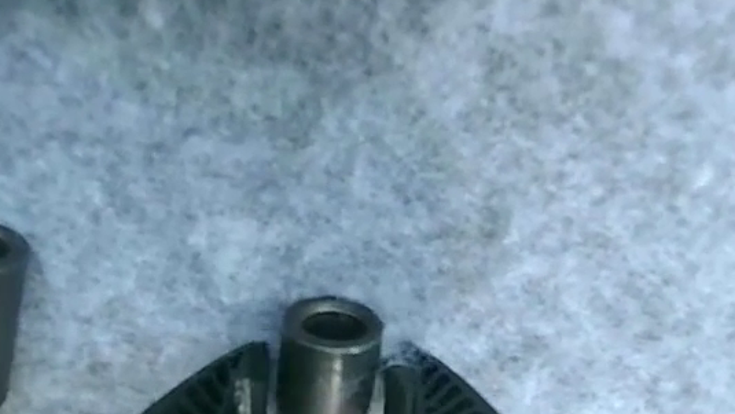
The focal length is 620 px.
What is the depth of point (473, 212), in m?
0.106
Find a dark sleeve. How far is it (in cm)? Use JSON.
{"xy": [324, 402], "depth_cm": 10.3}
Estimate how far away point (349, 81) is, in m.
0.098
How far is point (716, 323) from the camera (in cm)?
11.3
